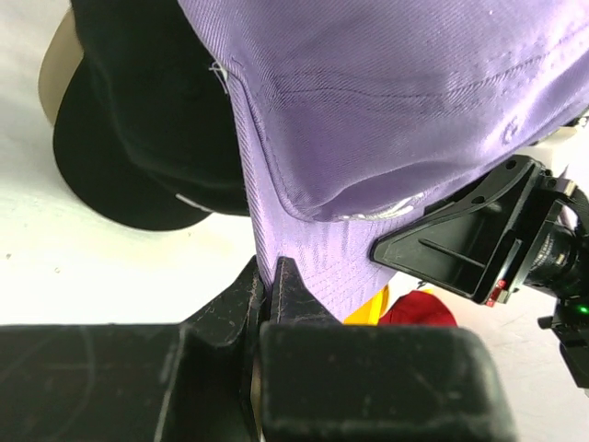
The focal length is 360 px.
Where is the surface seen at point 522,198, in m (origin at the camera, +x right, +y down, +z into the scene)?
(0.153, -0.017, 0.233)

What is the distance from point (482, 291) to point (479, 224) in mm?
45

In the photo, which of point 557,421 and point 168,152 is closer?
point 168,152

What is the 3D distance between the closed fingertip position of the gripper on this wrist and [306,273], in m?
0.034

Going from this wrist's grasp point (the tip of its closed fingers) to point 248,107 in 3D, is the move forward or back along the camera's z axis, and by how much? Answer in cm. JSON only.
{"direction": "back", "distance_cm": 3.2}

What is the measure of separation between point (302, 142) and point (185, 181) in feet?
0.260

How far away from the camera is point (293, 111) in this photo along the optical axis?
124 mm

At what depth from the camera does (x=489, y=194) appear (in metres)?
0.232

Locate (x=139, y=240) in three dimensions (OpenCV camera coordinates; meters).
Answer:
(-0.138, 0.015, 0.336)

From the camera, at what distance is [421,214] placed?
0.786 feet

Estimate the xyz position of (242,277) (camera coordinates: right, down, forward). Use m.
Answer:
(-0.015, 0.017, 0.117)

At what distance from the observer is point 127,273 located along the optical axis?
32.9 centimetres

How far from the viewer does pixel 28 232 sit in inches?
10.59

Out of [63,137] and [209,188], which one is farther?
[63,137]

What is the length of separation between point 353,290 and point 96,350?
0.655 ft

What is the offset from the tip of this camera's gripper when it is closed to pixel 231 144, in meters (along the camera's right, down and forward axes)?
(-0.021, -0.054, 0.018)

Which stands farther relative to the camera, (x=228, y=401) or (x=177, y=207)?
(x=177, y=207)

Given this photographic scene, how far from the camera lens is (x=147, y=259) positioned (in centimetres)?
34.3

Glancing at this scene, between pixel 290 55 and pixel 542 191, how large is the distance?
0.207 metres

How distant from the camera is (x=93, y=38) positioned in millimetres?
161

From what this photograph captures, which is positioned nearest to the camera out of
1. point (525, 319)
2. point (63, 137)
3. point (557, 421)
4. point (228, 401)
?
point (228, 401)

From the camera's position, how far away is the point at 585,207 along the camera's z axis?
0.772ft

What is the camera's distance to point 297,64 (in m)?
0.112

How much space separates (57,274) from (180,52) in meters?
0.224

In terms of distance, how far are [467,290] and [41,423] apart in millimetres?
260

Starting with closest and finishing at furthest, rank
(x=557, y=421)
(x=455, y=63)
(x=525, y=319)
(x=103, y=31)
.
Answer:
(x=455, y=63), (x=103, y=31), (x=557, y=421), (x=525, y=319)

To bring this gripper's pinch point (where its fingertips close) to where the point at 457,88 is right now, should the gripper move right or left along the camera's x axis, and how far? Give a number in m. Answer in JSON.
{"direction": "right", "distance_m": 0.051}
